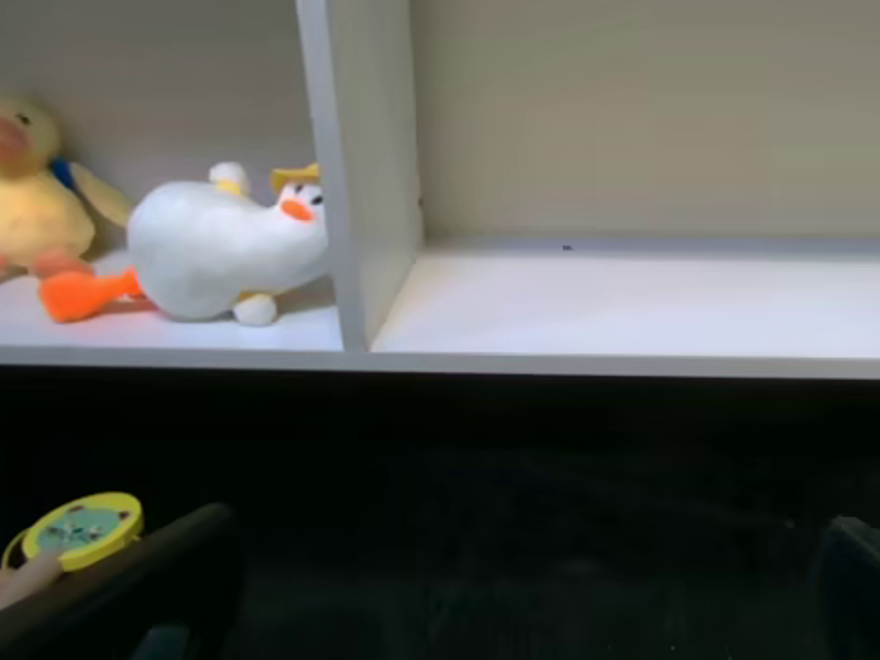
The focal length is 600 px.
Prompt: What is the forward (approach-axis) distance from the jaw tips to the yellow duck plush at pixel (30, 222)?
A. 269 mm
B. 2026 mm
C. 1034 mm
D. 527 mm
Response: A

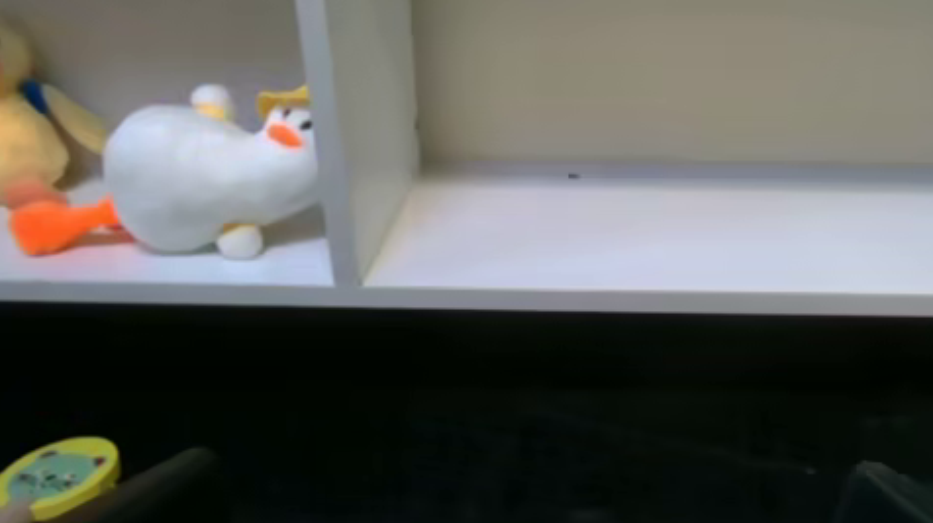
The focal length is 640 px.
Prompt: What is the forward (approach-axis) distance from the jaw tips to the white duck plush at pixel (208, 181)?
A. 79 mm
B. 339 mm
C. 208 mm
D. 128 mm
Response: C

